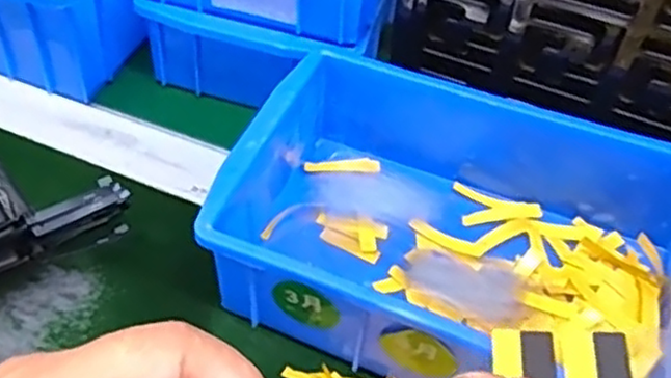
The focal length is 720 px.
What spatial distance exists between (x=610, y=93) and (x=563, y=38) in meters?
0.03

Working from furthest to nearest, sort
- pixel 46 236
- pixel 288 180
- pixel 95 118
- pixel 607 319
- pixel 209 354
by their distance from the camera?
pixel 95 118 > pixel 288 180 > pixel 607 319 > pixel 46 236 > pixel 209 354

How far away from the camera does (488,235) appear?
35.8cm

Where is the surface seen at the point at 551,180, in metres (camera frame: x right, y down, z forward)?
(0.103, -0.005, 0.366)

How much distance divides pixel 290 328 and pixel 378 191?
90 mm

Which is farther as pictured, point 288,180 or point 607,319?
point 288,180

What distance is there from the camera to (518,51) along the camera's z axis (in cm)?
34.3

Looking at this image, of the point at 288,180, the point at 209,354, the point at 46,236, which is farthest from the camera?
the point at 288,180

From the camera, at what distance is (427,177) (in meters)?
0.38

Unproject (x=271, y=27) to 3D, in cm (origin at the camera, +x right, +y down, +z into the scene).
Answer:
(-3.4, -8.5, 37.2)

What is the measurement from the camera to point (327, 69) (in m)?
0.36

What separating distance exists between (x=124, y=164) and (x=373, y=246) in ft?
0.47

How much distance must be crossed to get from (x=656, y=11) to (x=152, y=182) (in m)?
0.24

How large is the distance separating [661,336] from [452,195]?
0.356 ft

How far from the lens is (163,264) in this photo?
14.12 inches

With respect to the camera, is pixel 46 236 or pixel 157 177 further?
pixel 157 177

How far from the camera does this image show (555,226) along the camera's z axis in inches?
14.34

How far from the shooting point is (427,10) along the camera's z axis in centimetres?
34.5

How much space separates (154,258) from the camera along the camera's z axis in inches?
14.05

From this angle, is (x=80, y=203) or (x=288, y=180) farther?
(x=288, y=180)

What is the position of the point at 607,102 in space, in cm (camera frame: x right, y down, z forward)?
(12.2, -4.0, 34.1)

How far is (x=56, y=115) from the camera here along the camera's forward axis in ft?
1.31

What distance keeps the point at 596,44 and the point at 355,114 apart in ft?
0.40
